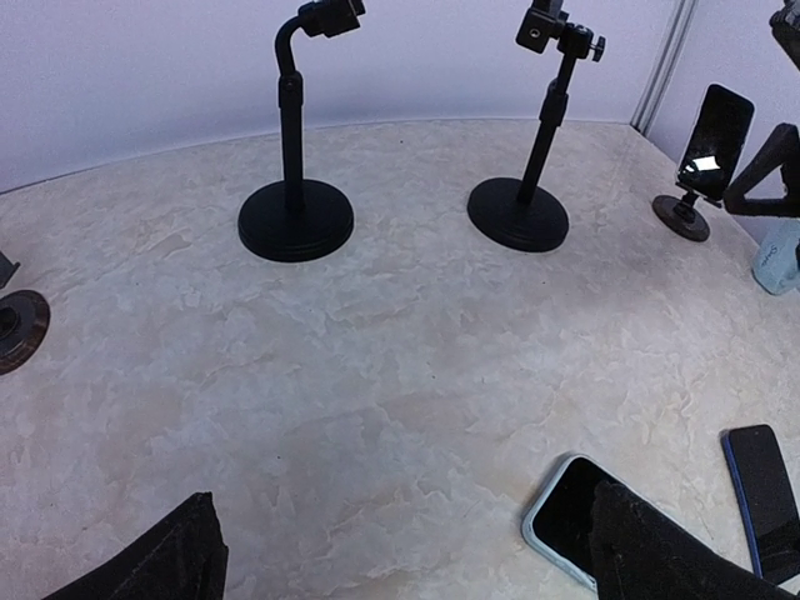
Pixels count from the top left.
The bent-neck stand at (298, 219) lies roughly 34.2 cm from the fingertips.
